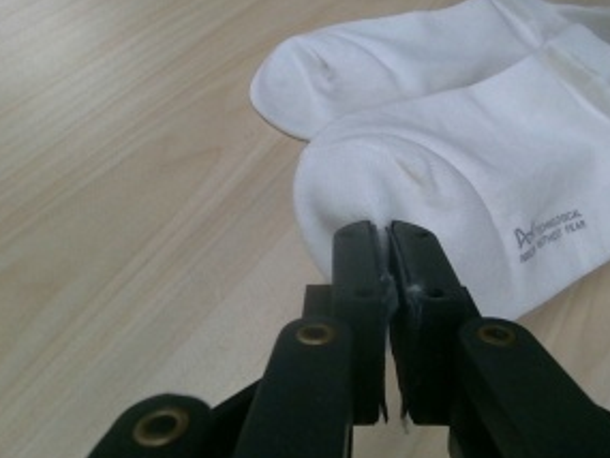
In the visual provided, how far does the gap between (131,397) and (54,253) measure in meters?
0.06

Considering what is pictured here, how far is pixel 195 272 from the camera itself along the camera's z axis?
17.7 cm

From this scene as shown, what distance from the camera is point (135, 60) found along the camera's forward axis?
0.23 m

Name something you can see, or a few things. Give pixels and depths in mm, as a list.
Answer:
- plain sock (397, 56): 217 mm
- printed sock (525, 168): 154 mm

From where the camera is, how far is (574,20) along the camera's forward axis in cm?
23.2

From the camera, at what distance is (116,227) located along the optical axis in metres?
0.18

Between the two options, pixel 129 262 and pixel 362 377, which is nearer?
pixel 362 377

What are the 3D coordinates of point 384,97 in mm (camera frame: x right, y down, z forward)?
(36, -59, 206)

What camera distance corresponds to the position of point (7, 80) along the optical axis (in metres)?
0.22

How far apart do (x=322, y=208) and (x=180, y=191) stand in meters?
0.08

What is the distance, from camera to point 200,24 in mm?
238

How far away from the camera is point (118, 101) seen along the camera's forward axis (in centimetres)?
21.4

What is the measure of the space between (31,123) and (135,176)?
0.180ft

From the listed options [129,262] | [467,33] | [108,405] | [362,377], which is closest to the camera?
[362,377]

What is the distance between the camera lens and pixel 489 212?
0.14m

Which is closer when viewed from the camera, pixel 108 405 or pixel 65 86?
pixel 108 405

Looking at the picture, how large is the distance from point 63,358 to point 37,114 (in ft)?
0.36

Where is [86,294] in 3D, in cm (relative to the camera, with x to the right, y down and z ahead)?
(-7.8, 2.4, 17.3)
